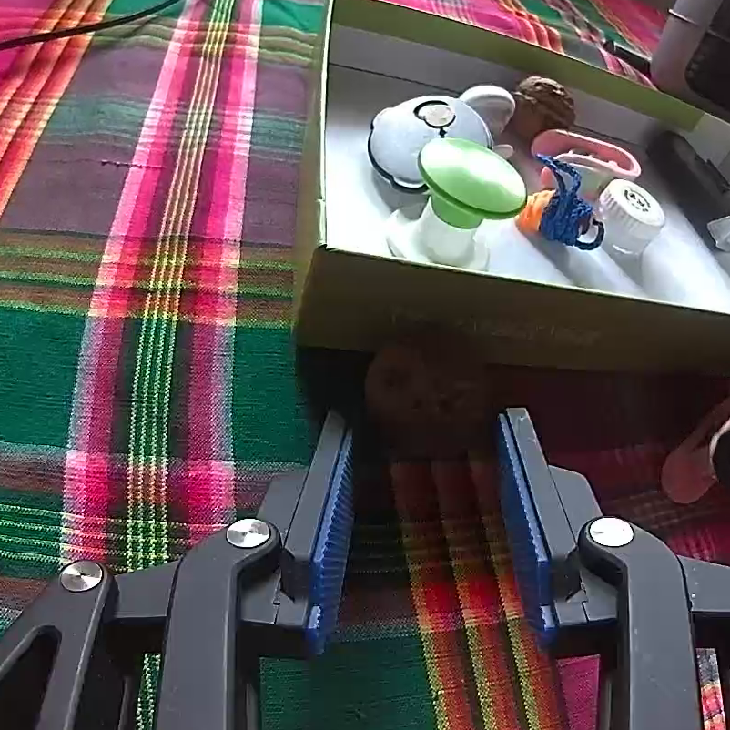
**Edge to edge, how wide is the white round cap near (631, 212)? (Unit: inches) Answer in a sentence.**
The span of the white round cap near (631, 212) from edge to edge is 1.0 in.

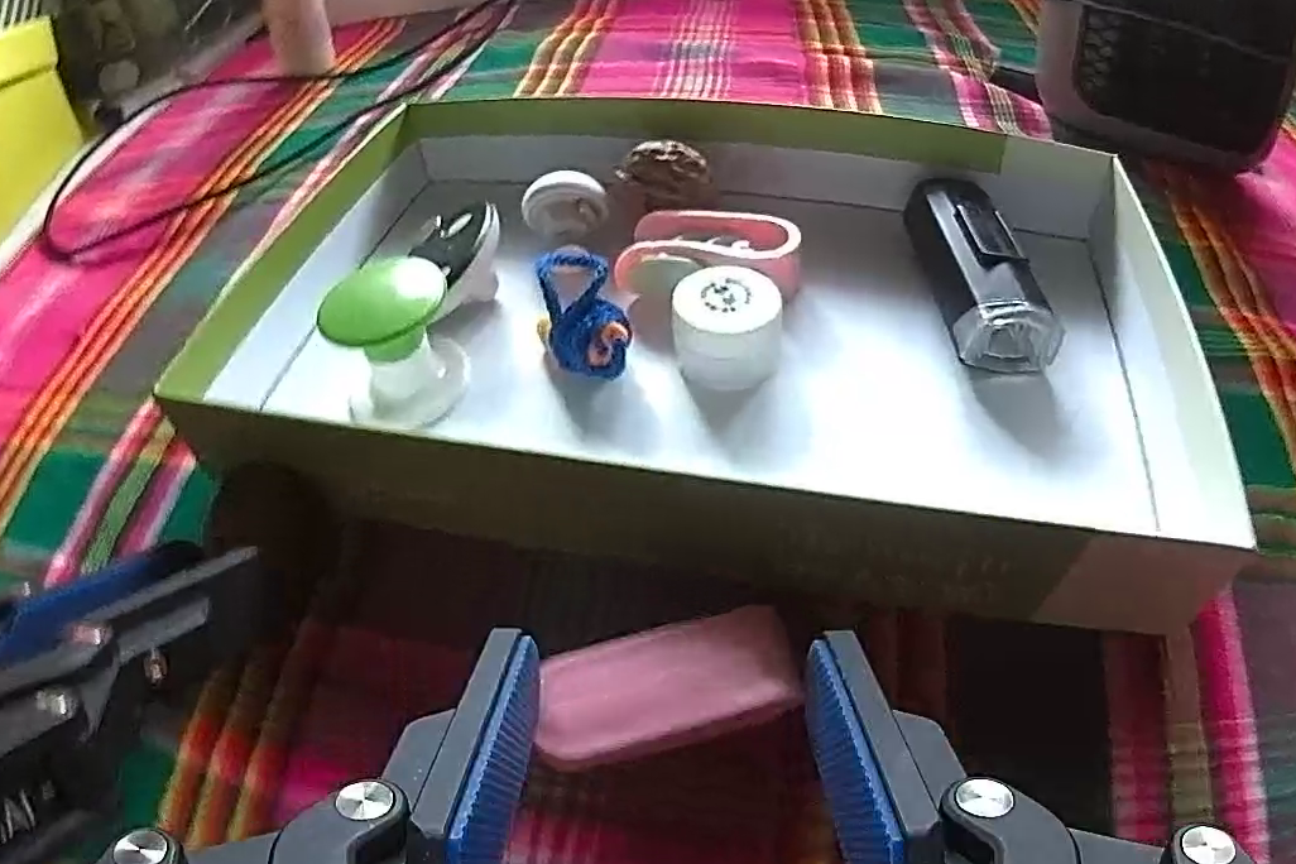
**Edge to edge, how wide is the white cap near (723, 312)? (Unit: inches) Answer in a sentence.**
The span of the white cap near (723, 312) from edge to edge is 1.0 in.

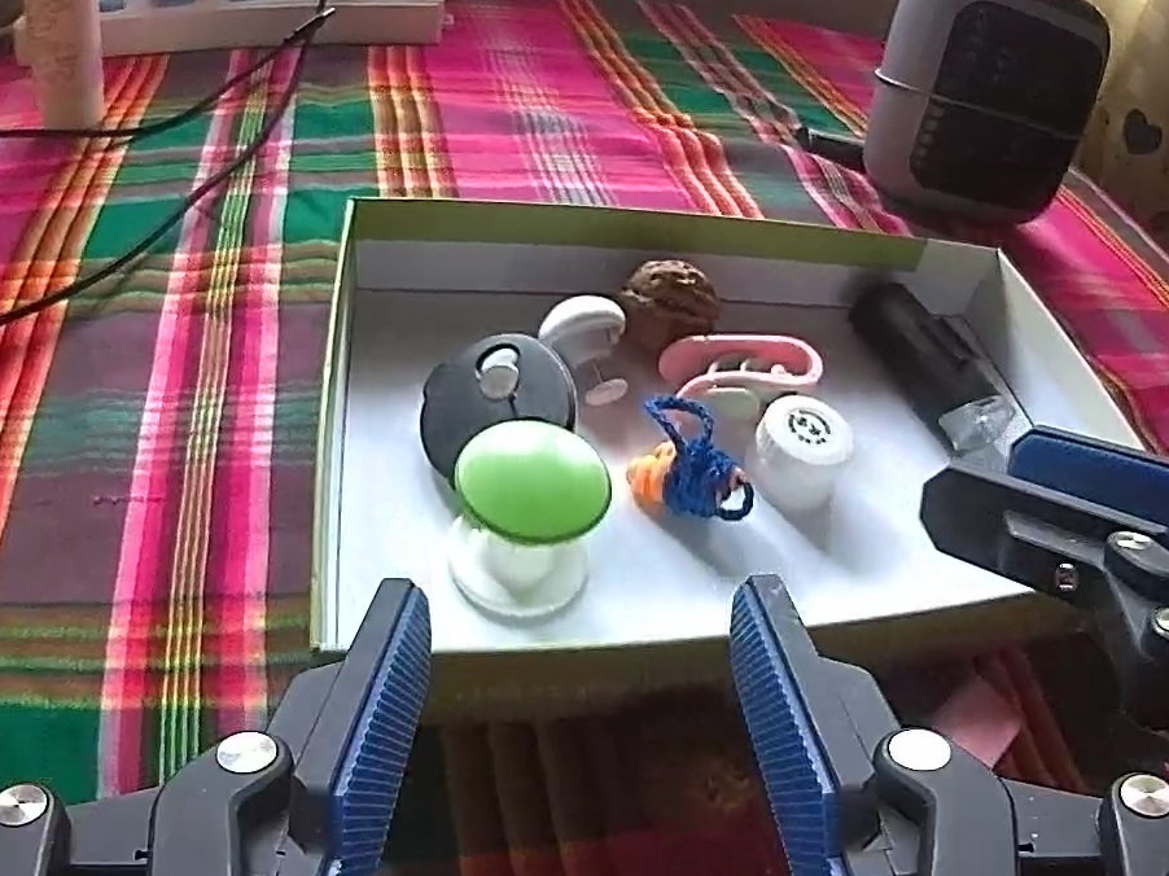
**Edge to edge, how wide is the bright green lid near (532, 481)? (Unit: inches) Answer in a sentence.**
The span of the bright green lid near (532, 481) from edge to edge is 1.3 in.

